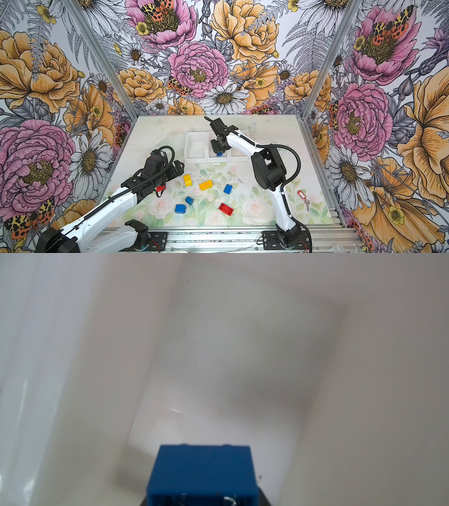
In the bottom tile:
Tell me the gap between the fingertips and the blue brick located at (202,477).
About 2.8 cm straight-line.

